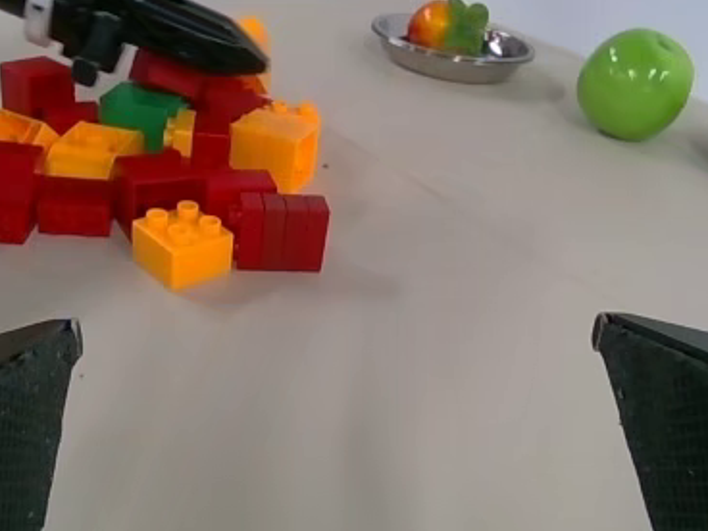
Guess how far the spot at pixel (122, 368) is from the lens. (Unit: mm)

266 millimetres

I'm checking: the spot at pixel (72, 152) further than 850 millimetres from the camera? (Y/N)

N

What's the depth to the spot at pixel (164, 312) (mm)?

301 millimetres

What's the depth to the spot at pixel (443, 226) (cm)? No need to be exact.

41 centimetres

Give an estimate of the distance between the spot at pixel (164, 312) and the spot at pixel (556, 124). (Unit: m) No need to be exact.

0.38 metres

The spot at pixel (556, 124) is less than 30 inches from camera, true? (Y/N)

Y

